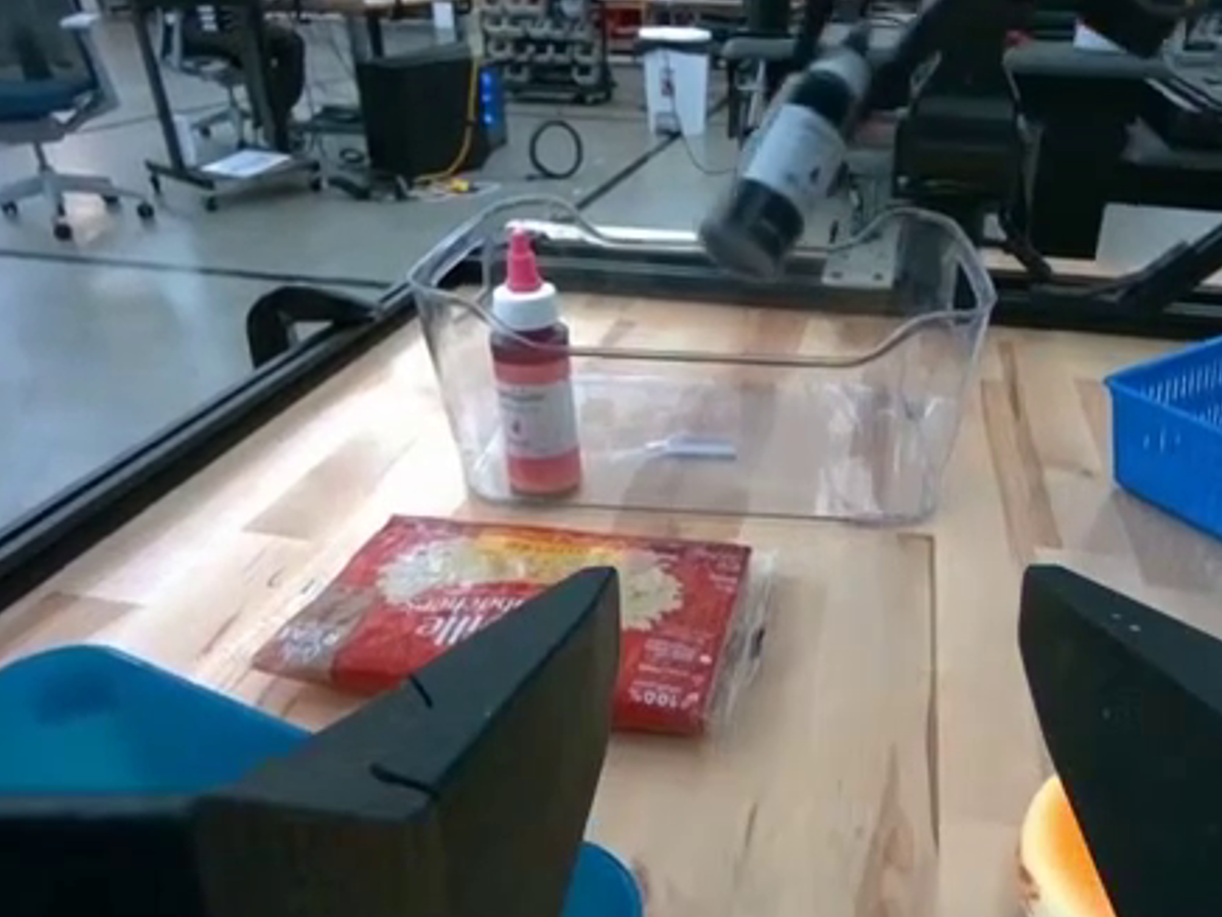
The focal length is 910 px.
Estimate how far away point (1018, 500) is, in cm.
44.0
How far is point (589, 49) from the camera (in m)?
5.45
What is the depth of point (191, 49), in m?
3.91
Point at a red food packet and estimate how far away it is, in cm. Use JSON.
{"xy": [441, 573], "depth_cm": 34.5}
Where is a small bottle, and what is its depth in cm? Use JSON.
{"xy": [533, 388], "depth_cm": 38.9}
